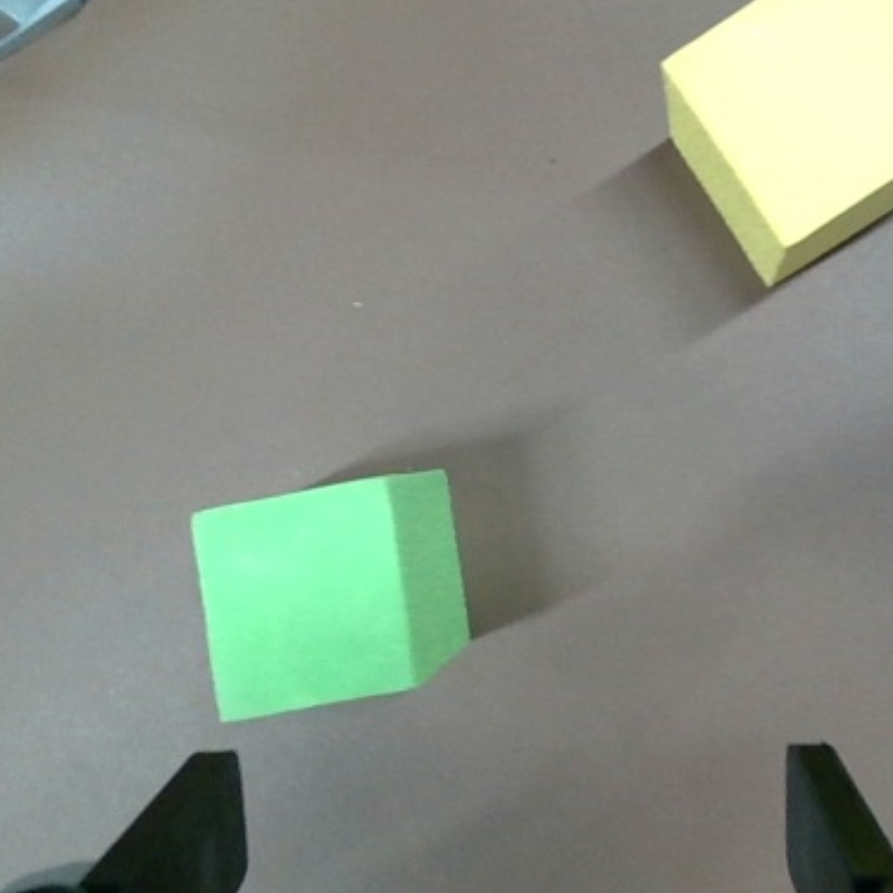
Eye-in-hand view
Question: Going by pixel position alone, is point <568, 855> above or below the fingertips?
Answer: below

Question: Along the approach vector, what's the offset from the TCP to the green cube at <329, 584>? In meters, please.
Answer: 0.091 m

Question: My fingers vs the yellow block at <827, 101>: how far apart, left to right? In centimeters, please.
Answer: 7.6 cm right

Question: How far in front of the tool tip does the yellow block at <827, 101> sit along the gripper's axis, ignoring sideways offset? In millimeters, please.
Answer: 87 mm

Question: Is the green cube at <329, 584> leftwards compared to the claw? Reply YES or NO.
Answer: YES

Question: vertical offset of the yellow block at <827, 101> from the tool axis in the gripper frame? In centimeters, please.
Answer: 13.4 cm up

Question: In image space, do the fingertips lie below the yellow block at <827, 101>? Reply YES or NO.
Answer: YES

